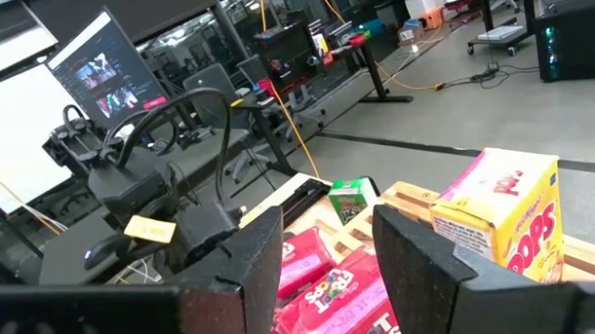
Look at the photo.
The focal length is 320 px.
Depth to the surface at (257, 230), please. 84 mm
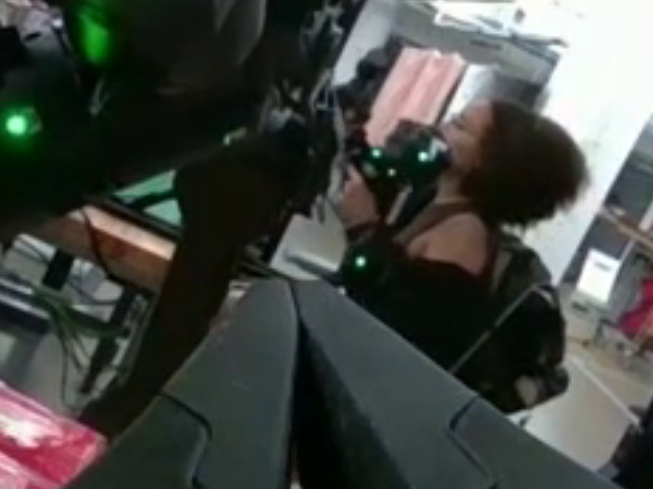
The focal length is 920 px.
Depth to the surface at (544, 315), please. 2273 mm
